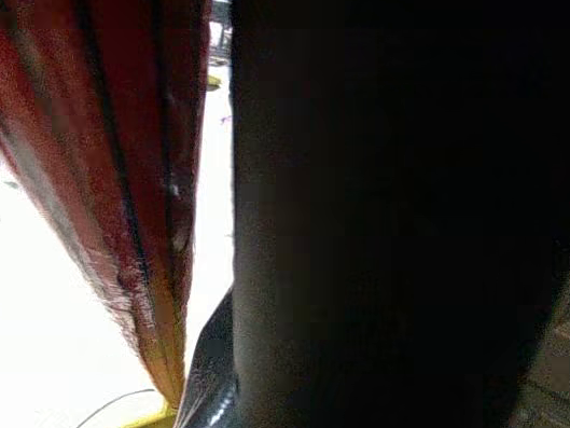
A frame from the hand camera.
sensor-to-dark handle at (384, 231) distance - 2.3 inches
distance the dark handle at (384, 231) to the spot at (495, 115) - 0.8 inches
Euclidean the spot at (363, 272)–the spot at (288, 280) - 0.4 inches
estimated depth of the spot at (365, 273) - 2.4 inches
depth reading for the spot at (495, 115) - 2.2 inches
